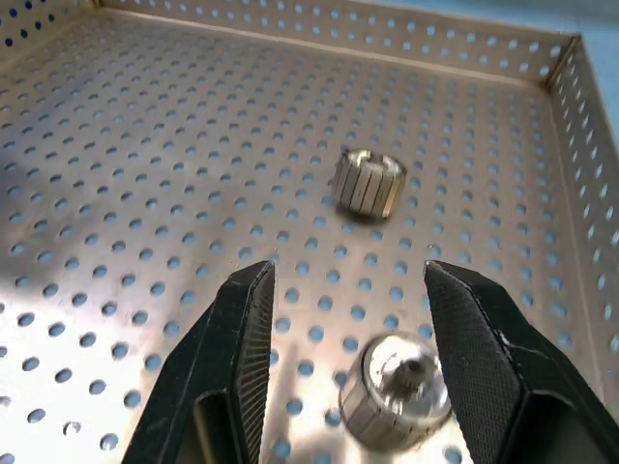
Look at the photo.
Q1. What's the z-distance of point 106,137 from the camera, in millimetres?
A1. 235

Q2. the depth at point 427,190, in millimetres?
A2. 221

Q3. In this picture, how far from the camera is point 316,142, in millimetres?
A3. 241

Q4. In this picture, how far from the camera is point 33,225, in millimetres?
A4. 194

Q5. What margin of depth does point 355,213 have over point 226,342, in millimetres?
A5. 142

